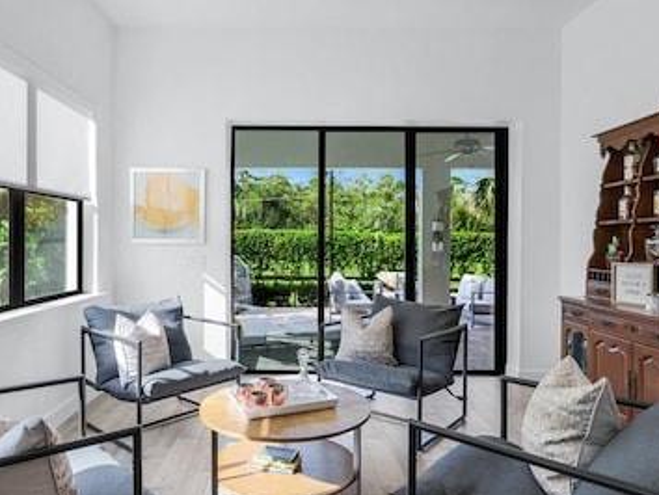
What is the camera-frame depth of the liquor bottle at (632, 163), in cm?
346.3
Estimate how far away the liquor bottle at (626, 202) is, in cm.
350.0
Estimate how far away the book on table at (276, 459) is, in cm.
253.3
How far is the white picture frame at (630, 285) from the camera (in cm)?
321.9
